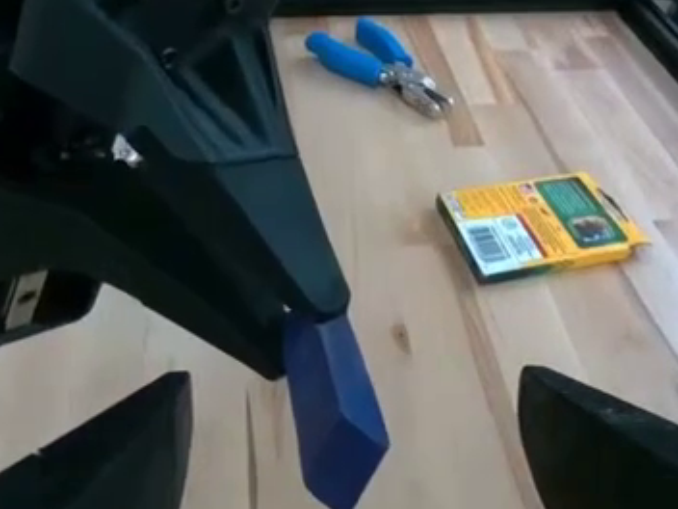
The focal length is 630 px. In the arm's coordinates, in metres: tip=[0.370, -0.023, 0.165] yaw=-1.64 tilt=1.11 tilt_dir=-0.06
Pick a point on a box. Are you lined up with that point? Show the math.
Box: pixel (532, 226)
Where the gripper would land if lowered vertically: (369, 402)
Error right in the image ≈ 0.124 m
Error up in the image ≈ 0.235 m
Image right, in the arm's axes = (cos(yaw), sin(yaw)) = (cos(-1.64), sin(-1.64)) = (-0.069, -0.998)
Image up, in the arm's axes = (-sin(yaw), cos(yaw)) = (0.998, -0.069)
Move = error right * image right + error up * image up = 0.124 * (-0.069, -0.998) + 0.235 * (0.998, -0.069) = (0.226, -0.140) m
Target = tip + move = (0.370, -0.023) + (0.226, -0.140) = (0.596, -0.163) m
Distance to move = sqrt(0.226^2 + (-0.140)^2) = 0.266 m
Lined up (within 0.02 m)? 0.266 >= 0.02, so no
